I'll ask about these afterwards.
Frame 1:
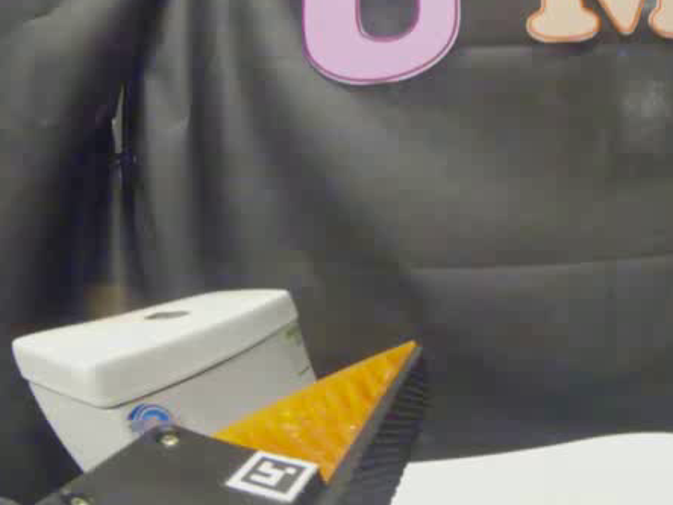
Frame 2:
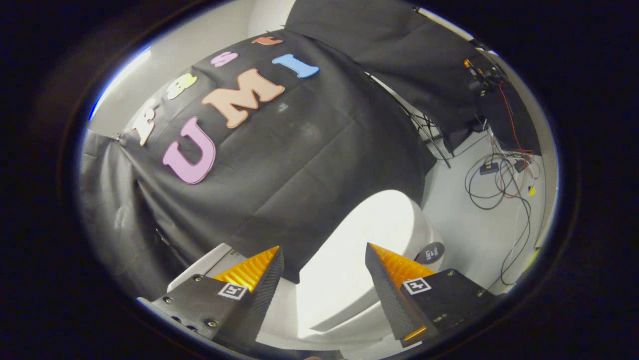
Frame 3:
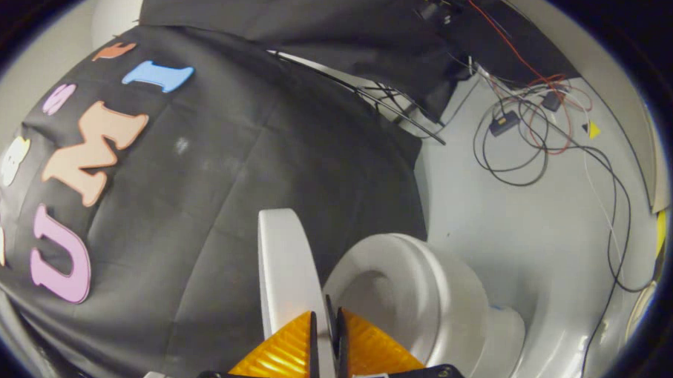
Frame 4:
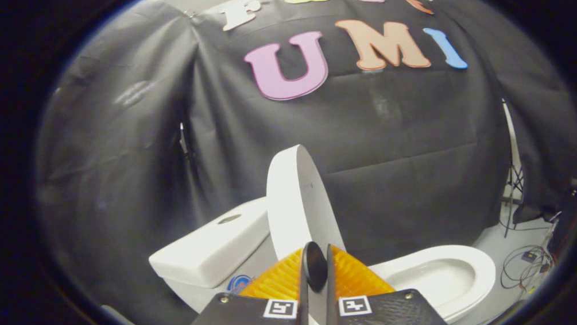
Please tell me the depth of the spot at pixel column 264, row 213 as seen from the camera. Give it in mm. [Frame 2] approximately 670 mm
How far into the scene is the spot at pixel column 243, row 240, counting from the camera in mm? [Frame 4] approximately 215 mm
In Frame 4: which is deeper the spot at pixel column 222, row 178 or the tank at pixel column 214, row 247 the spot at pixel column 222, row 178
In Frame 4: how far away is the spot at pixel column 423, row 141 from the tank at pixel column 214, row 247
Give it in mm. approximately 716 mm
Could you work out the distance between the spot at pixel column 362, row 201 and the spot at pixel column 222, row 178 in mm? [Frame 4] approximately 506 mm
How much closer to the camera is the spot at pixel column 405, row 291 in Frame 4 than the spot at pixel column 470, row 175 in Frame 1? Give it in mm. 649 mm
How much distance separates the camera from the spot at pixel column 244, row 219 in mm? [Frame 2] approximately 656 mm
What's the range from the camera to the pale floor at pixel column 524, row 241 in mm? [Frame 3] approximately 418 mm
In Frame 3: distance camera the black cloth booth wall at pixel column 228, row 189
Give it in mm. approximately 621 mm
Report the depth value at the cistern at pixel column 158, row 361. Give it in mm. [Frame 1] approximately 351 mm
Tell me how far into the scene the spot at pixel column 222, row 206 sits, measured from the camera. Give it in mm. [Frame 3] approximately 602 mm
